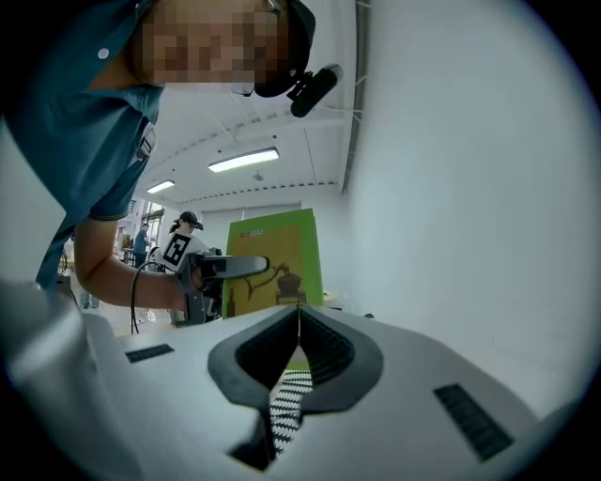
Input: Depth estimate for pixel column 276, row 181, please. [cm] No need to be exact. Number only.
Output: 305
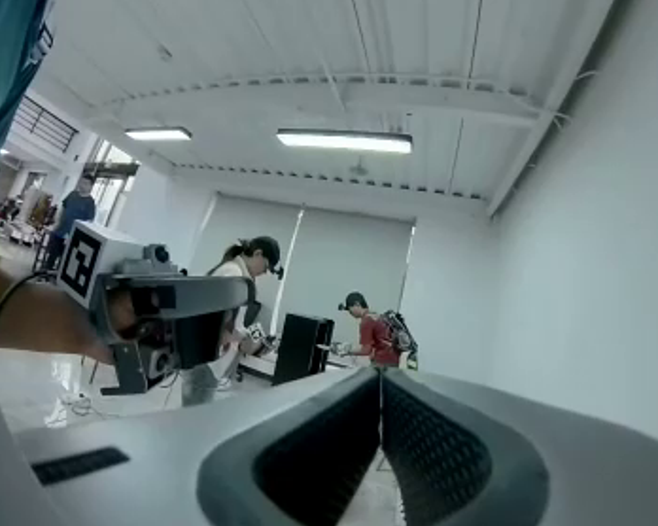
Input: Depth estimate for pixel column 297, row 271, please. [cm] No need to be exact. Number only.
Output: 406
